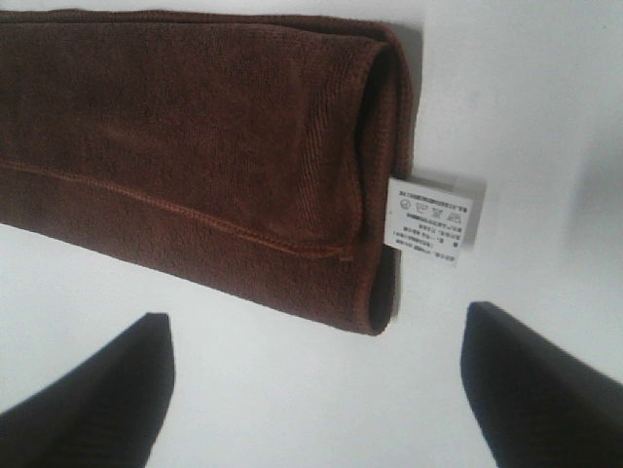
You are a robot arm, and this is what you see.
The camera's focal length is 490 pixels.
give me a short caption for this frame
Folded brown cloth on a pale surface
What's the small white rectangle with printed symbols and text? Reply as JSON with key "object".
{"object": "care label"}
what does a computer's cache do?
It keeps frequently used data close at hand so it can be accessed faster.
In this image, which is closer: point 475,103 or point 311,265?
point 475,103
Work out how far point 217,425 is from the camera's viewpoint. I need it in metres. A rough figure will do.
0.27
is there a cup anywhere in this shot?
No, there's no cup in view.
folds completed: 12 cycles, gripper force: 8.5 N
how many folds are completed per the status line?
12 fold cycles are completed.
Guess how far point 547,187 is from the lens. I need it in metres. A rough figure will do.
0.16
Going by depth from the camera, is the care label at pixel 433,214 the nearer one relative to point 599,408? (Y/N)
N
